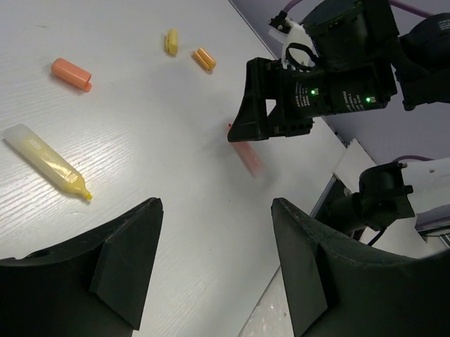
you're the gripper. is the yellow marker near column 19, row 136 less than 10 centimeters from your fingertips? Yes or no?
No
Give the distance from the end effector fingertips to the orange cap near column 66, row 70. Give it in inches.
11.3 inches
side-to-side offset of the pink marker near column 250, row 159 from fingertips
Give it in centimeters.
Right: 4.5 centimeters
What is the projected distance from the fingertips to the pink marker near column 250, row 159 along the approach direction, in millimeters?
220 millimeters
